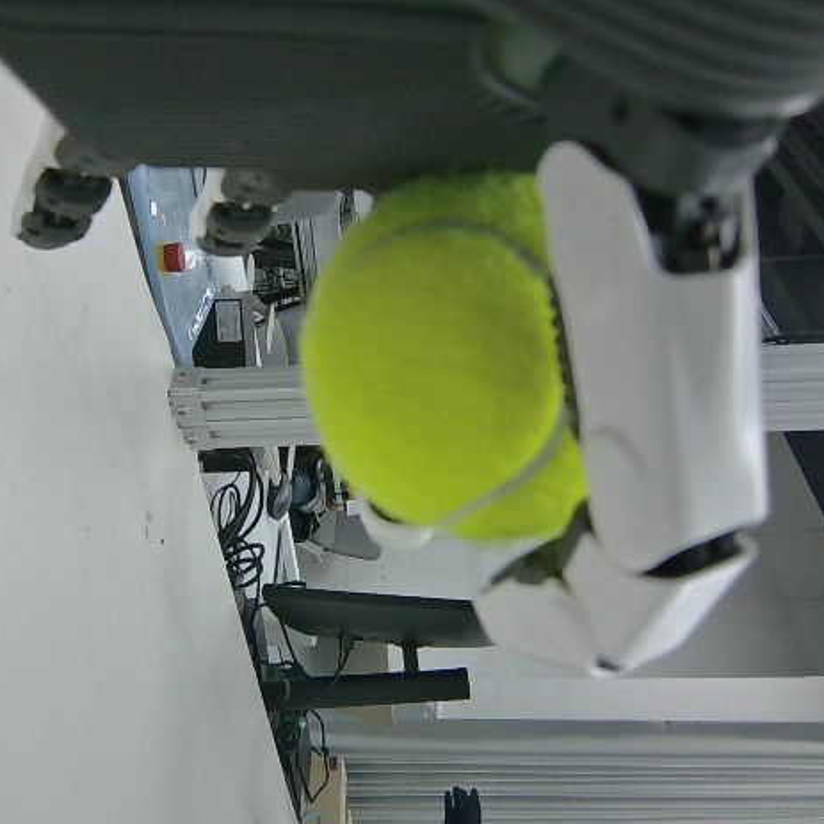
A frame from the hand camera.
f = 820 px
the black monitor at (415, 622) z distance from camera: 956 mm
